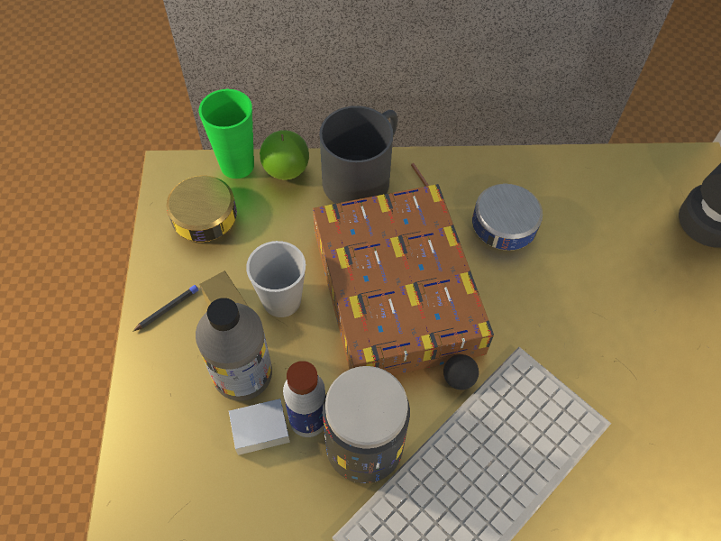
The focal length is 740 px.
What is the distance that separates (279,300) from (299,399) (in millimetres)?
147

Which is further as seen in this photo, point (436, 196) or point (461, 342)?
point (436, 196)

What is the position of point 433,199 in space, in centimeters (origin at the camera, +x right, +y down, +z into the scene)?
(9.0, -8.7, 90.7)

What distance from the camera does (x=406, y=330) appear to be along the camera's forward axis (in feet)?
2.677

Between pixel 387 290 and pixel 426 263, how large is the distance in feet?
0.195

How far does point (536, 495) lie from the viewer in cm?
76.8

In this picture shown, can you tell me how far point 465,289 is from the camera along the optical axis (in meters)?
0.843

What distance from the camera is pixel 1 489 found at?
140.0 cm

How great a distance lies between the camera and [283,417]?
0.799 metres

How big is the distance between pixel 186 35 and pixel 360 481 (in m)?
0.826

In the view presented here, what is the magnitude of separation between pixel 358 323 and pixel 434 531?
0.761ft

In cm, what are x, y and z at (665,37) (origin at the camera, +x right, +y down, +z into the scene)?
(84.6, -64.6, 204.3)

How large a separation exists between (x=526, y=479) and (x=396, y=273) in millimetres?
266

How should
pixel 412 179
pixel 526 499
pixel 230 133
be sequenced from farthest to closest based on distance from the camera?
pixel 412 179 → pixel 230 133 → pixel 526 499

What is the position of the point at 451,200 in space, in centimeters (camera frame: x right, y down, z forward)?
(12.0, -9.2, 97.5)

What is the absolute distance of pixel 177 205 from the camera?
3.030 ft

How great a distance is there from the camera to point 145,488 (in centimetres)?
78.1

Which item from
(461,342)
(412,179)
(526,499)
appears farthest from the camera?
(412,179)

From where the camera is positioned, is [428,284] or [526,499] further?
[428,284]

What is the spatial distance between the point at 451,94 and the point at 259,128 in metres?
0.379

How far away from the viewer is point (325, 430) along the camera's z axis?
70.9 centimetres

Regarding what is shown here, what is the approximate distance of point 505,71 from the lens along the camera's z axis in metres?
1.331

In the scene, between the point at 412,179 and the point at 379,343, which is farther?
the point at 412,179
